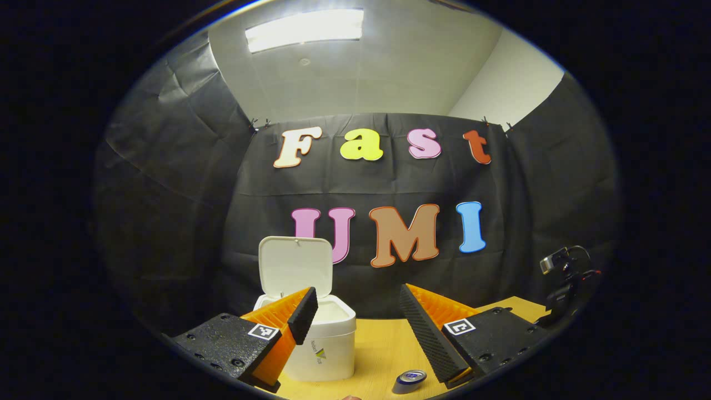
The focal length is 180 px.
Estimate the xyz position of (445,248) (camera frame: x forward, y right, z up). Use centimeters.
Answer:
(69.6, 40.6, -23.6)

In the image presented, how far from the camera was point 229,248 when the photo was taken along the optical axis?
28.36 inches

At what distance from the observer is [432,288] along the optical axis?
26.14 inches

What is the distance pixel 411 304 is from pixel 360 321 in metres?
0.721

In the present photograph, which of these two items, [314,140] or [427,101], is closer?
[314,140]

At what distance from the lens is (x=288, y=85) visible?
4.823 feet

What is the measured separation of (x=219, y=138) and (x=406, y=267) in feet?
3.719

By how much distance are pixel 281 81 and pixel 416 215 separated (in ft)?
6.707

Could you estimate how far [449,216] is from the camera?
0.726 meters

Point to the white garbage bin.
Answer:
[321, 345]

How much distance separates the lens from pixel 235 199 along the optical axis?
0.814 meters

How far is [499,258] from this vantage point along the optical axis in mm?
567

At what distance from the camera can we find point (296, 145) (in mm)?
942

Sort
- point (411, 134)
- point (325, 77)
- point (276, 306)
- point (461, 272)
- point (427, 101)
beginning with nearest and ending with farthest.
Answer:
1. point (276, 306)
2. point (461, 272)
3. point (411, 134)
4. point (325, 77)
5. point (427, 101)

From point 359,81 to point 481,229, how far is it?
188.5cm

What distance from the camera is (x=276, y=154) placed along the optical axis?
0.937 m

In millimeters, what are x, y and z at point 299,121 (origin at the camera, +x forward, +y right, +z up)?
(1029, -381, 619)

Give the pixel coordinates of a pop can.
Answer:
[410, 381]

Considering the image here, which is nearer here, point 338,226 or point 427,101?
point 338,226
